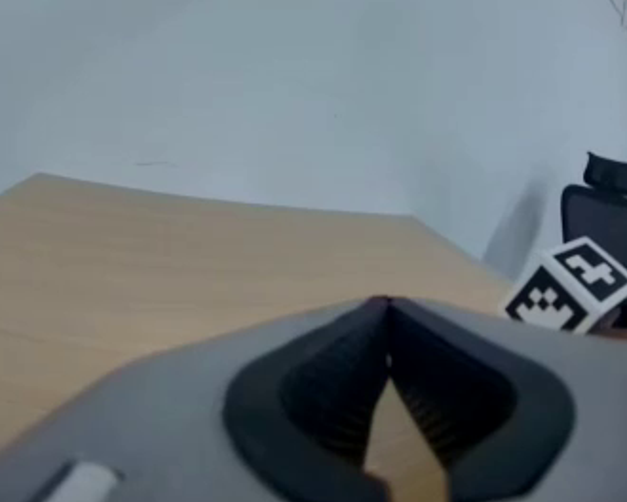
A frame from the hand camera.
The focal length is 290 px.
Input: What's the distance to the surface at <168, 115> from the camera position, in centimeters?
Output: Around 54.7 cm.
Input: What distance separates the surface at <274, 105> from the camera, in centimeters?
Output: That's 59.7 cm.
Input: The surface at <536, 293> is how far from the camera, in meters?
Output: About 0.173 m.
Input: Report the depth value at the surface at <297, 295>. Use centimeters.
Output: It's 44.7 cm away.
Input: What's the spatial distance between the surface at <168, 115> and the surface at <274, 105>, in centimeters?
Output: 23.3 cm or so.
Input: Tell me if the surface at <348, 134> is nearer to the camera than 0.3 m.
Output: No
